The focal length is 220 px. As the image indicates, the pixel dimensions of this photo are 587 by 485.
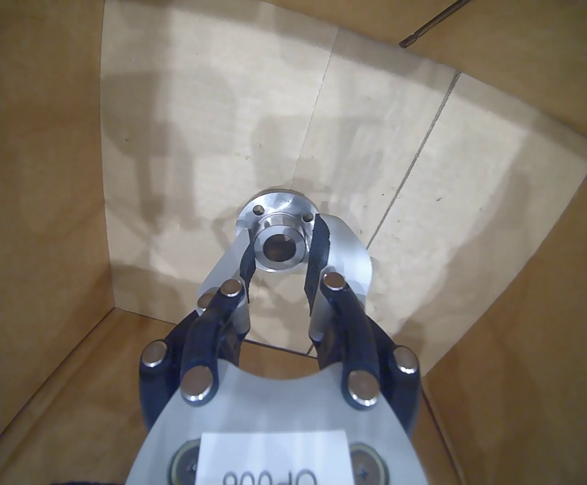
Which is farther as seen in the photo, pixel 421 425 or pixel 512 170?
pixel 421 425

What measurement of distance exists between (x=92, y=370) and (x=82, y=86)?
0.175 meters

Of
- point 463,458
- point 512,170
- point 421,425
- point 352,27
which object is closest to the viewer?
point 352,27

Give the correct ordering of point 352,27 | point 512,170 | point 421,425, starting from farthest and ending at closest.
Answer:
1. point 421,425
2. point 512,170
3. point 352,27

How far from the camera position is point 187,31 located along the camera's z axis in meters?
0.103

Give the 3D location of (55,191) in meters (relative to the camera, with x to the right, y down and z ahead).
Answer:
(-0.124, -0.024, 0.112)

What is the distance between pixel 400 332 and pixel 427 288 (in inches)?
1.84

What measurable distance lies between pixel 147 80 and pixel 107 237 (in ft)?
0.367

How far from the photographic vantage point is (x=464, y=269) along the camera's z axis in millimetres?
150

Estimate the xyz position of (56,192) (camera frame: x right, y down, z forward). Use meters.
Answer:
(-0.124, -0.024, 0.113)

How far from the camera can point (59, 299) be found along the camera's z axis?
0.132 meters

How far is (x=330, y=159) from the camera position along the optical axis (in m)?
0.123

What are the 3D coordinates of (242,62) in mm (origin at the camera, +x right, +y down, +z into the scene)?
(-22, -88, 108)

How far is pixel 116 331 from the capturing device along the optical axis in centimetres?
17.1

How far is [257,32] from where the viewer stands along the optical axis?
102 millimetres

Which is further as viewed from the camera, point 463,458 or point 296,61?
point 463,458

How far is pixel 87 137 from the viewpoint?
12.0 centimetres

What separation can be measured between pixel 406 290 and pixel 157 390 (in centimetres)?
15.8

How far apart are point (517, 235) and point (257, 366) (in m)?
0.219

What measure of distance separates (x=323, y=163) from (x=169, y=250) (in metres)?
0.122

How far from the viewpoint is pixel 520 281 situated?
14.7 cm

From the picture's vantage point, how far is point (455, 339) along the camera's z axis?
0.179m
